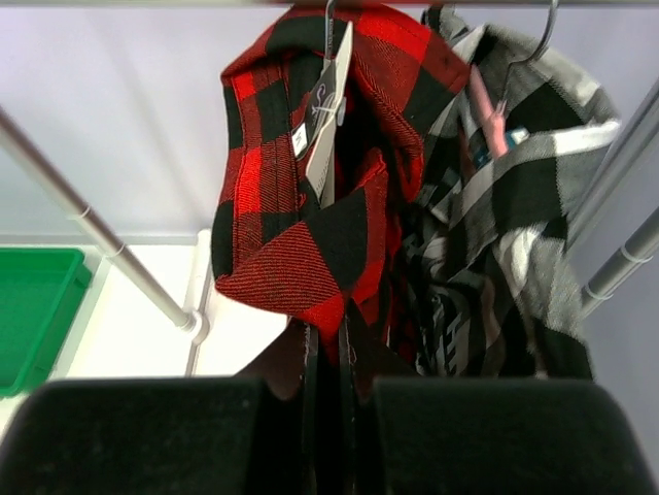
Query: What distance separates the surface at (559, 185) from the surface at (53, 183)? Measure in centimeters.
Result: 38 cm
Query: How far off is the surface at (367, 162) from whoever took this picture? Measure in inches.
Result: 7 in
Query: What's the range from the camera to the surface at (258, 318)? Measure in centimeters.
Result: 66 cm
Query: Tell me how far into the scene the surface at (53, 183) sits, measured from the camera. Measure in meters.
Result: 0.35 m
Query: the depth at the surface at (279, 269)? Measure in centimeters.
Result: 11 cm
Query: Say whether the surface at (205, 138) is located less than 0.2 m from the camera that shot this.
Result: no
